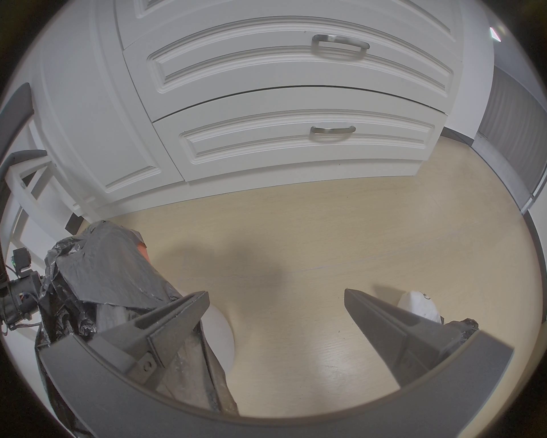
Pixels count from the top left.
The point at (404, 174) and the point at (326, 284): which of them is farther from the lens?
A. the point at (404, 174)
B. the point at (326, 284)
A
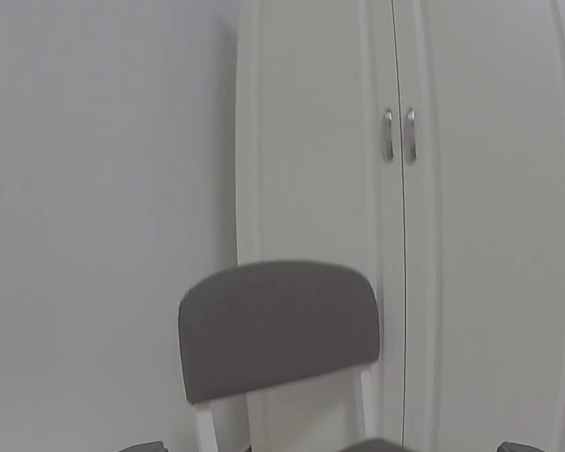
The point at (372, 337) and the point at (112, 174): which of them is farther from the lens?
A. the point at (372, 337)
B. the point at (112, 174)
B
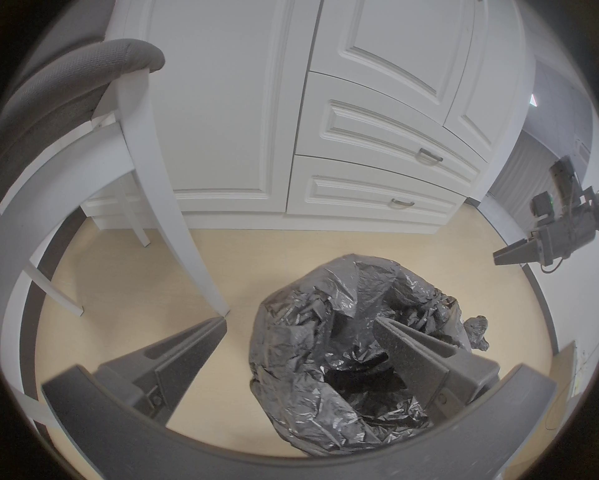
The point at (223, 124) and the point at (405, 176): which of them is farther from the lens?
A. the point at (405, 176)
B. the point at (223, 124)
A
